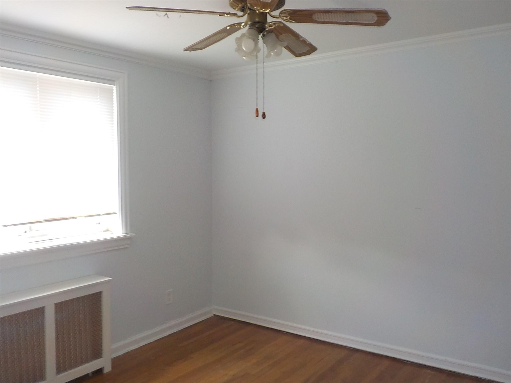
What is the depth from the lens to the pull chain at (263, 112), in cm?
202.1
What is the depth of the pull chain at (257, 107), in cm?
202.2
